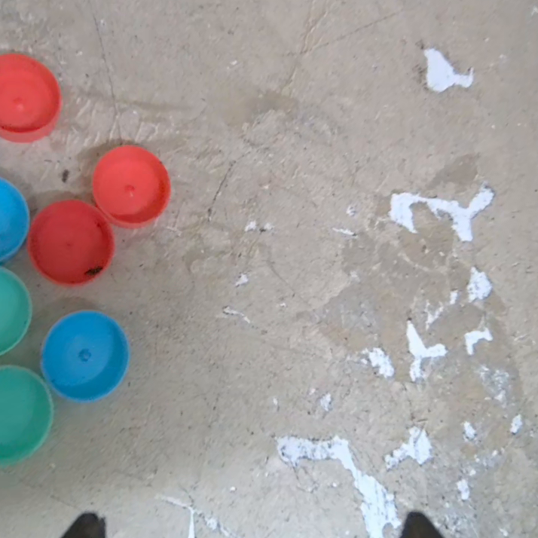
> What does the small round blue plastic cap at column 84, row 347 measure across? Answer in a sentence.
From the image, the width of the small round blue plastic cap at column 84, row 347 is estimated at 0.026m.
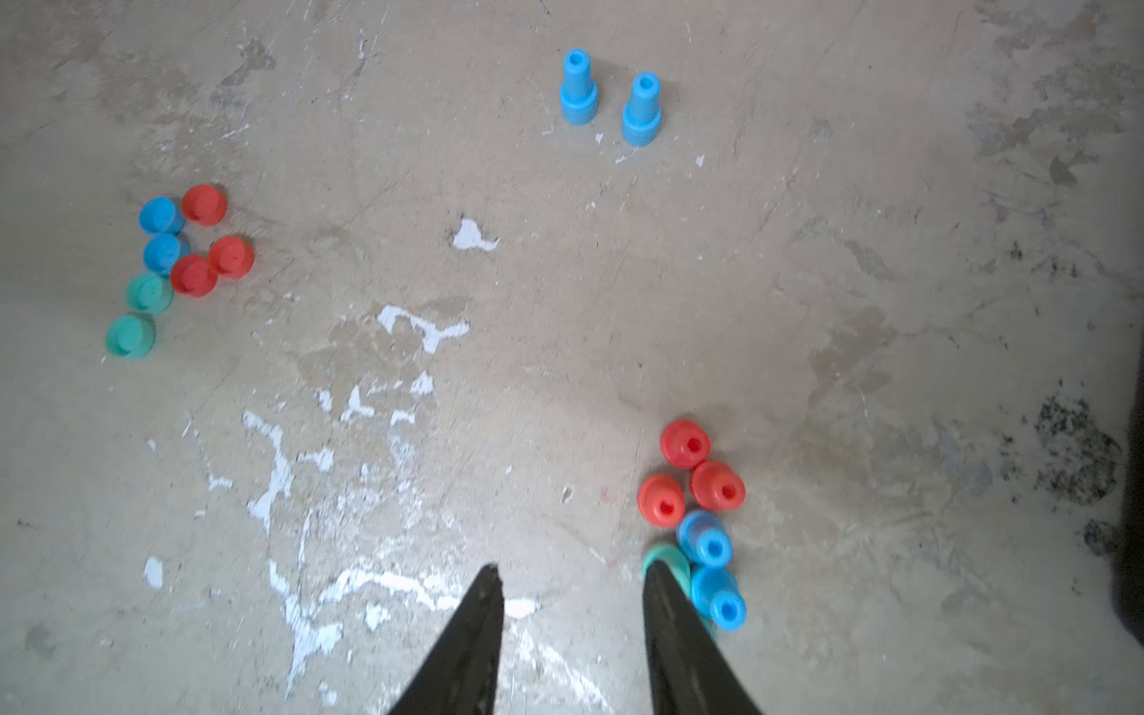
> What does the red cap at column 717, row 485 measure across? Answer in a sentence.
From the image, the width of the red cap at column 717, row 485 is estimated at 0.027m.
